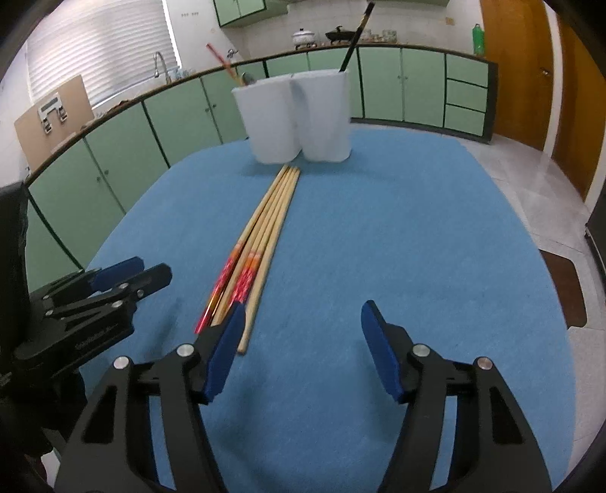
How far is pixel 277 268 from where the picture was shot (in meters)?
0.183

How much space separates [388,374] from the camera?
72mm

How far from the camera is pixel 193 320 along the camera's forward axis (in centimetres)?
16.0

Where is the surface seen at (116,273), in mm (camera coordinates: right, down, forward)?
(-160, 22, 151)

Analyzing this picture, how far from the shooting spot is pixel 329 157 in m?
0.291

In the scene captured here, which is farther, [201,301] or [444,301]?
[201,301]

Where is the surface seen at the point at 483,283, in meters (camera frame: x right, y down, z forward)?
(0.139, 0.027, 0.138)

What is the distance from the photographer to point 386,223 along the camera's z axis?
0.198 metres

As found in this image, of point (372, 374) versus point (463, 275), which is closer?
point (372, 374)

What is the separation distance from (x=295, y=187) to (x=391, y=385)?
23.2cm

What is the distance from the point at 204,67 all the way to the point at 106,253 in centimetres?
241.0

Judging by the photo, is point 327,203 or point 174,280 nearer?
point 174,280

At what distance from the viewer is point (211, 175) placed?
33.7cm

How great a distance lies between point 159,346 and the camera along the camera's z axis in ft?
0.479

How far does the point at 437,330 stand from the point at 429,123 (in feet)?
6.850

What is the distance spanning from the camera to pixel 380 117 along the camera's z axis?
1756mm

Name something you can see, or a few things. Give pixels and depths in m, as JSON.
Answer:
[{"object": "holder", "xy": [291, 118], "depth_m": 0.270}, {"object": "chopsticks", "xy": [261, 235], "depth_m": 0.204}, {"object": "blue cloth", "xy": [417, 227], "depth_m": 0.189}]

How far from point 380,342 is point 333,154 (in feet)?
0.841
